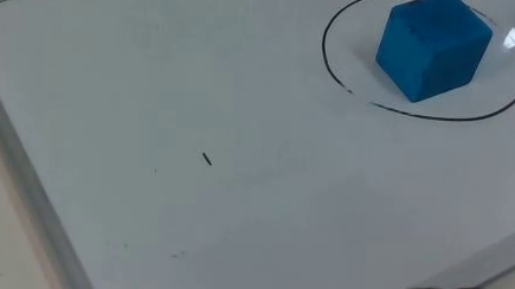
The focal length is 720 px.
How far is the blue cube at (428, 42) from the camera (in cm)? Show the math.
True size ≈ 7.7 cm
Endpoints: (393, 7), (468, 82)
Size in pixels = √((468 − 393)² + (82 − 7)²) = 106 px
Distance from the camera = focal length × true size ÷ size in pixels = 720 × 7.7 ÷ 106 = 52.3 cm
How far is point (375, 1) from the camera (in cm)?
59.0
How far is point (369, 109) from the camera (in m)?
0.51
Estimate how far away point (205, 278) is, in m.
0.43
